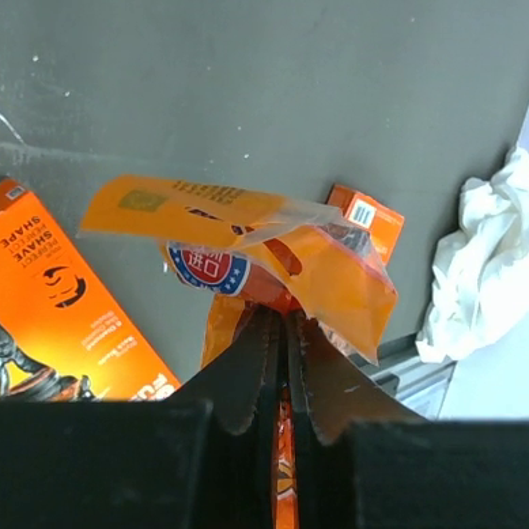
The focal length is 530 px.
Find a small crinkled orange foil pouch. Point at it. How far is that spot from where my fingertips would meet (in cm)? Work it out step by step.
Where the fingertips would meet: at (283, 308), depth: about 14.9 cm
Small crinkled orange foil pouch: at (278, 252), depth: about 11.6 cm
Ahead = object depth - fingertip depth = 11.6 - 14.9 = -3.3 cm
Right of the fingertips: about -0.1 cm
Down from the fingertips: about -1.7 cm
Straight-line distance = sqrt(ahead^2 + right^2 + down^2) = sqrt((-3.3)^2 + (-0.1)^2 + (-1.7)^2) = 3.7 cm
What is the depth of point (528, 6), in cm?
60.8
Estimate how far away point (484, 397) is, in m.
0.807
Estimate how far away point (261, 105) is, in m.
0.349
